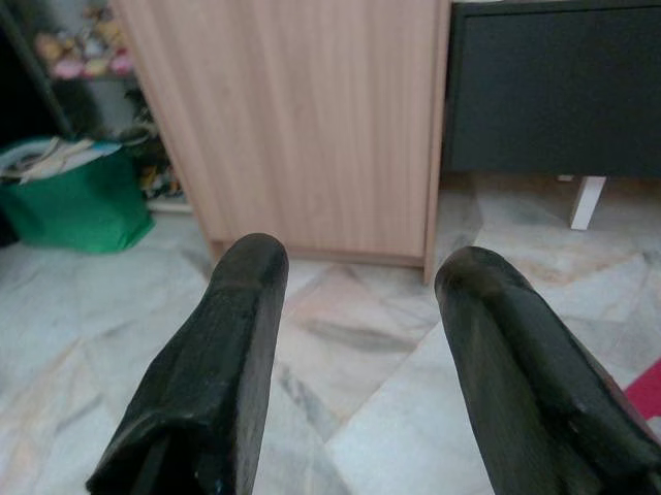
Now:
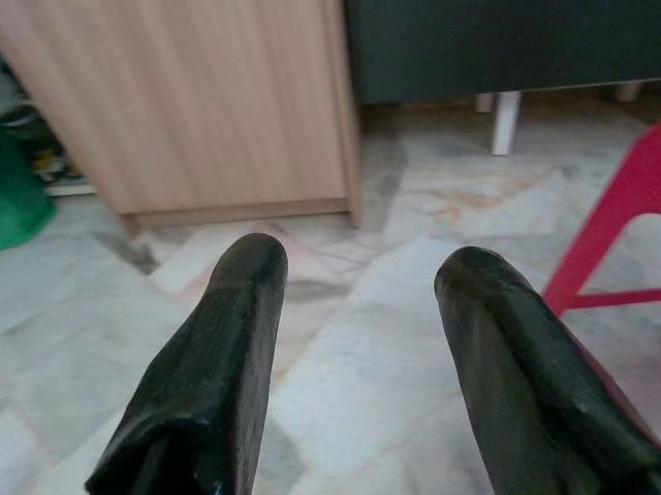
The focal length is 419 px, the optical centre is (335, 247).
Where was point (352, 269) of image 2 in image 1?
[419, 327]
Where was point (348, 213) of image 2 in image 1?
[421, 270]
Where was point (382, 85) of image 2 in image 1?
[471, 155]
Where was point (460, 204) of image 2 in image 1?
[532, 276]
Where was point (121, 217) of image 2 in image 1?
[211, 241]
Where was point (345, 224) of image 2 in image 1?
[416, 280]
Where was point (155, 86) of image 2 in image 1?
[267, 139]
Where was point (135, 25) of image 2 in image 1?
[262, 90]
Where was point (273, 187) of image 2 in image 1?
[355, 237]
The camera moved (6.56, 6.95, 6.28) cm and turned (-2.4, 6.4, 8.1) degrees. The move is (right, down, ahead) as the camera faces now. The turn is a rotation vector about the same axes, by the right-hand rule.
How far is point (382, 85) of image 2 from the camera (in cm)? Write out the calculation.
Match in image 1: (471, 155)
Lens distortion: small
Without the rotation = (471, 155) rotated by (2.4, -6.4, -8.1) degrees = (407, 125)
Parallax in y = 125 - 85 = 40 px
Pixels from centre = 125 - 247 = -122 px
Depth = (focal length · move down - pixels from centre · move ahead) / parallax = (419 · 6.95 - (-122) · 6.28) / 40 = (2912.05 - (-766.16)) / 40 = 3678.21 / 40 = 92.0 cm
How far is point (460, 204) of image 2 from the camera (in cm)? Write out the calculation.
Match in image 1: (532, 276)
Lens distortion: small
Without the rotation = (532, 276) rotated by (2.4, -6.4, -8.1) degrees = (478, 234)
Parallax in y = 234 - 204 = 30 px
Pixels from centre = 234 - 247 = -13 px
Depth = (focal length · move down - pixels from centre · move ahead) / parallax = (419 · 6.95 - (-13) · 6.28) / 30 = (2912.05 - (-81.64)) / 30 = 2993.69 / 30 = 99.8 cm
